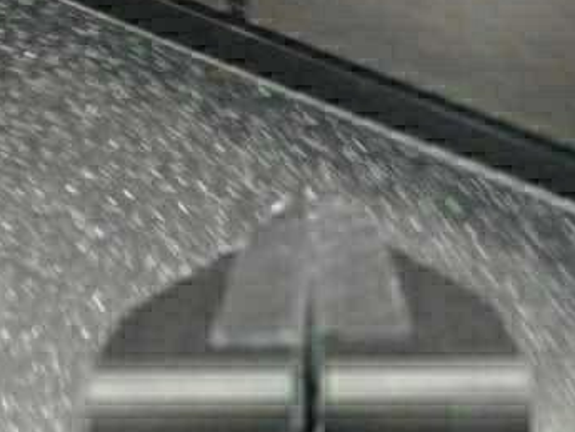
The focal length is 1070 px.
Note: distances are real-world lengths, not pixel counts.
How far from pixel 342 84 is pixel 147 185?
265mm

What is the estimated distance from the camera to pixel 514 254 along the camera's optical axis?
4.012 ft

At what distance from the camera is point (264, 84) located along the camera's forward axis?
1.380 metres

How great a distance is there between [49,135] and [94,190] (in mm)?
107

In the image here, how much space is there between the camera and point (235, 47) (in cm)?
136.4

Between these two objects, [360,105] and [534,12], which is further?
[360,105]

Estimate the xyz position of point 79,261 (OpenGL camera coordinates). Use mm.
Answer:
(-233, -50, -1226)

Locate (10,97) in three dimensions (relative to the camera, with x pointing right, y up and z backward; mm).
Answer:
(-350, 151, -1375)

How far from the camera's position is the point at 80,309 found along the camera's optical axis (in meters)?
1.188

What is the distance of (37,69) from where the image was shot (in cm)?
140.3

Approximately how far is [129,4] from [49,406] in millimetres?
564

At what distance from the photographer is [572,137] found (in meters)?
1.178

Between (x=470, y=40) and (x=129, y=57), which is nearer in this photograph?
(x=470, y=40)

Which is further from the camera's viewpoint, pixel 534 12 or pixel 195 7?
pixel 195 7

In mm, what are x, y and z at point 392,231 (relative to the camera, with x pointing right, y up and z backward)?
(122, -17, -1241)

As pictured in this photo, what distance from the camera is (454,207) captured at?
1264 mm

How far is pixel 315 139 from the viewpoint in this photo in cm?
132.7

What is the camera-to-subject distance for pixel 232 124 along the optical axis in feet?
4.411

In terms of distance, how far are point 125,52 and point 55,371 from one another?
0.468 metres

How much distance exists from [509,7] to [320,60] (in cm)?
28.4

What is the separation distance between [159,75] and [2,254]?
31.7 centimetres
